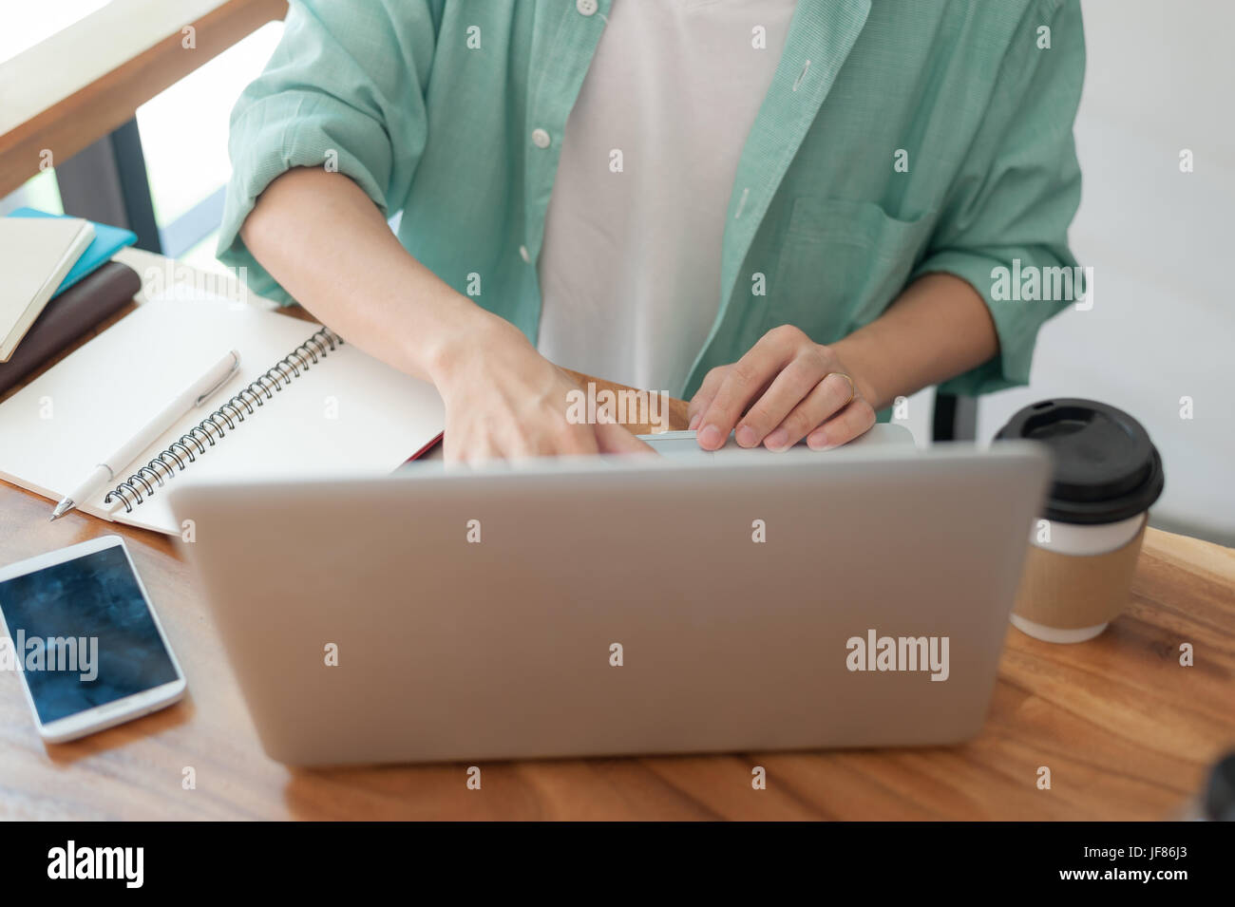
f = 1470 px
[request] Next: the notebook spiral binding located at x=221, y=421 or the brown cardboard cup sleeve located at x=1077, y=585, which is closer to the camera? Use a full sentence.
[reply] Between the notebook spiral binding located at x=221, y=421 and the brown cardboard cup sleeve located at x=1077, y=585, the one that comes first in depth is the brown cardboard cup sleeve.
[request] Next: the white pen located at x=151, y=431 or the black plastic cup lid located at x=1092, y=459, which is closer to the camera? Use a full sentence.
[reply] Between the white pen located at x=151, y=431 and the black plastic cup lid located at x=1092, y=459, the one that comes first in depth is the black plastic cup lid.
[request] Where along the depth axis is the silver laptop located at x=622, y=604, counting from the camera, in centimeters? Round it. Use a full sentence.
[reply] Looking through the camera, the silver laptop located at x=622, y=604 is about 60cm away.
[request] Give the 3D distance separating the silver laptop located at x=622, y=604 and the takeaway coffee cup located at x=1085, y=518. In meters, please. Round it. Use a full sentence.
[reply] From the silver laptop located at x=622, y=604 to the takeaway coffee cup located at x=1085, y=518 it is 0.22m.
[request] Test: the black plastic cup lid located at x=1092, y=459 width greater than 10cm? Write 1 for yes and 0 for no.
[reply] 0
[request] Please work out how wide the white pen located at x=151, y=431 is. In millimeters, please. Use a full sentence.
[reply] The white pen located at x=151, y=431 is roughly 9mm across.
